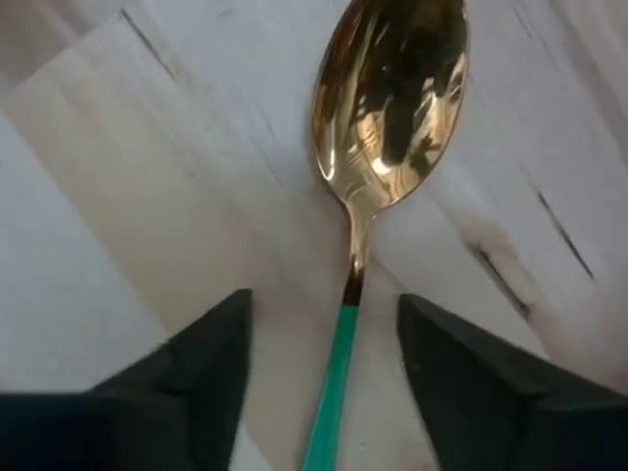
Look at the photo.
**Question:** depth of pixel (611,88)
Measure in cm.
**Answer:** 11.6 cm.

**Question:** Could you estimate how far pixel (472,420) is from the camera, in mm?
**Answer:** 72 mm.

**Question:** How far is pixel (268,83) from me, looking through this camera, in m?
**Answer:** 0.106 m.

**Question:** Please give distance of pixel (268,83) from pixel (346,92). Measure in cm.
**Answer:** 2.0 cm.

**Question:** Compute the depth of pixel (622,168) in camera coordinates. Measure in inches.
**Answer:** 4.7 in.

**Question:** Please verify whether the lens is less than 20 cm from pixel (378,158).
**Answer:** Yep.

